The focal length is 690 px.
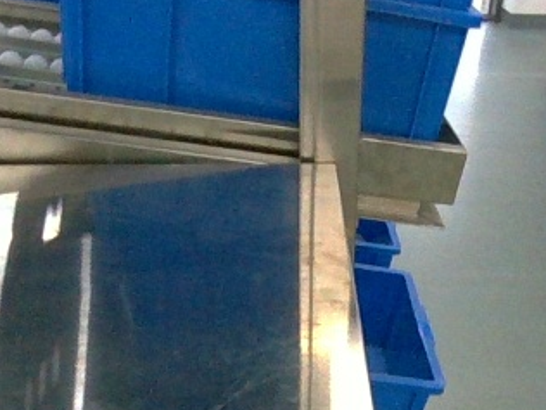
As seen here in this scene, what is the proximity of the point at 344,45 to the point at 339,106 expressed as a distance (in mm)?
61

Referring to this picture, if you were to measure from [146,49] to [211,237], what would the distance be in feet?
0.999

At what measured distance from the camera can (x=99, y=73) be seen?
0.837 metres

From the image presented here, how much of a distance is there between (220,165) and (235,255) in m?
0.202

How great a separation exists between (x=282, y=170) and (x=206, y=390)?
36.6 cm

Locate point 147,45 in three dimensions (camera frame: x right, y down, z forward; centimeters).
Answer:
(-14.3, -18.0, 81.9)

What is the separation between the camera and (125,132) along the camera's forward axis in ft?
2.647

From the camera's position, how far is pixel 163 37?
81.2 centimetres

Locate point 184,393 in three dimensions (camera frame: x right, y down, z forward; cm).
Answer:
(-5.4, 11.6, 41.6)

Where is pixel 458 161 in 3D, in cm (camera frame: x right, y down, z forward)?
(21.6, -4.9, 81.3)

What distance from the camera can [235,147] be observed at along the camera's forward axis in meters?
0.808

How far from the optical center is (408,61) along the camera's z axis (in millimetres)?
802

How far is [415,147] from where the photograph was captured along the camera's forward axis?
812 millimetres

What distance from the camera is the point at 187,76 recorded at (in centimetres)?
82.9

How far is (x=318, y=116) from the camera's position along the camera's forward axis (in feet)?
2.434

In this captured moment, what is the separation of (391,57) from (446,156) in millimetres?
129

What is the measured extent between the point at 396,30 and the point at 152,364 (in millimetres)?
500

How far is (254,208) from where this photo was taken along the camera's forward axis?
66.7cm
